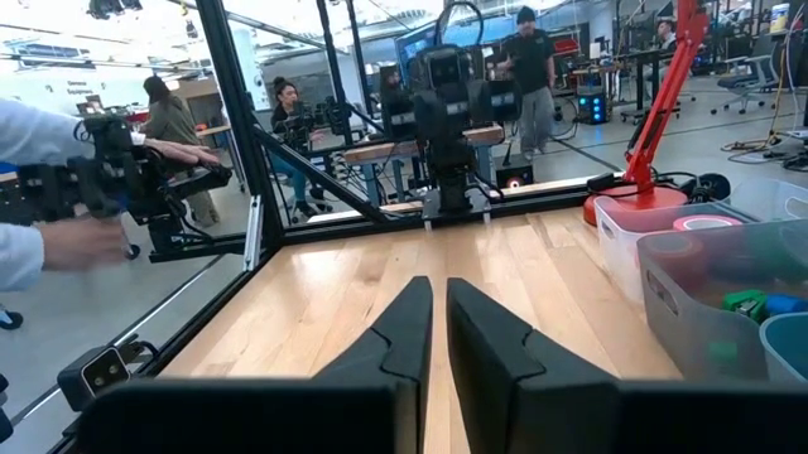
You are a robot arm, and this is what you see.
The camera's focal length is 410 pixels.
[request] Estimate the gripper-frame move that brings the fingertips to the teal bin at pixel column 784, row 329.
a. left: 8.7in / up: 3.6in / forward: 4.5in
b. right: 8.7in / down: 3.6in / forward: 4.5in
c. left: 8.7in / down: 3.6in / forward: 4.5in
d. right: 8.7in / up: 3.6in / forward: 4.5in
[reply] b
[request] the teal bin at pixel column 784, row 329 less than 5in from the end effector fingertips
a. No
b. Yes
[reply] a
